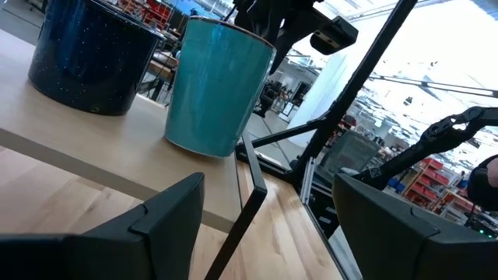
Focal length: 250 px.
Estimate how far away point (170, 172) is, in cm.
21.3
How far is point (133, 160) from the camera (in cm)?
19.9
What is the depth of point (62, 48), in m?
0.20
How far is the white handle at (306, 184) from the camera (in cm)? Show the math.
Actual span ≈ 15.1 cm
Endpoints: (303, 202), (312, 157)
Span in the image = √((312 - 303)² + (202 - 157)²) = 46 px
Depth = focal length × actual span / span in the image = 250 × 15.1 / 46 = 82.1 cm
